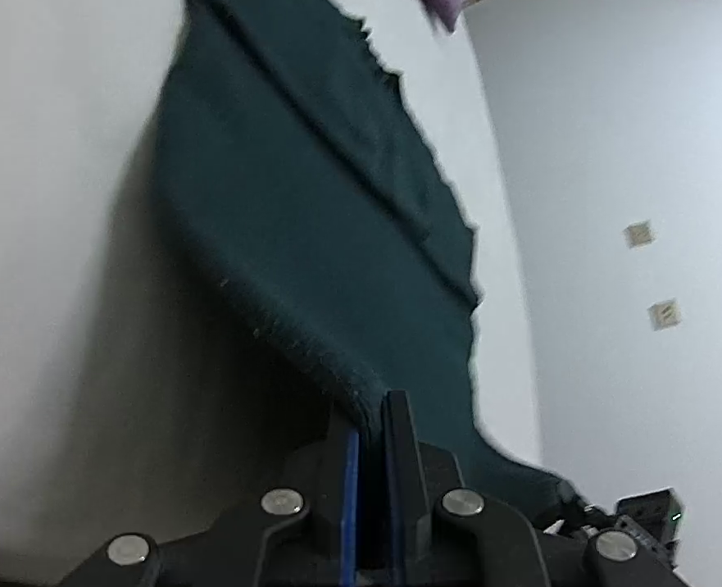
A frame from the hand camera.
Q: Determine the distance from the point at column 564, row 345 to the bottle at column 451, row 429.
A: The camera can't see the bottle from here.
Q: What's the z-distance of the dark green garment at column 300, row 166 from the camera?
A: Roughly 0.32 metres.
